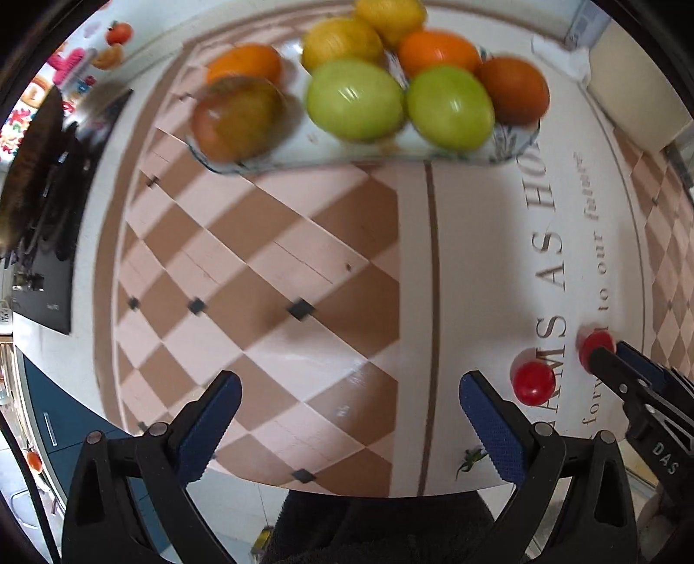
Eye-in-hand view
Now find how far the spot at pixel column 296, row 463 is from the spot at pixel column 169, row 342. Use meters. 0.137
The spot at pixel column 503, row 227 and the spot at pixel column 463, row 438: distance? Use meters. 0.146
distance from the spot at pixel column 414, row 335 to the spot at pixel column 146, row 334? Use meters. 0.219
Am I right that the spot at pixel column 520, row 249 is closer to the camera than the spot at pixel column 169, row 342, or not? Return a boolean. true
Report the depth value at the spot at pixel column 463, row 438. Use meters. 0.149
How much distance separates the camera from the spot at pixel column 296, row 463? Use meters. 0.160
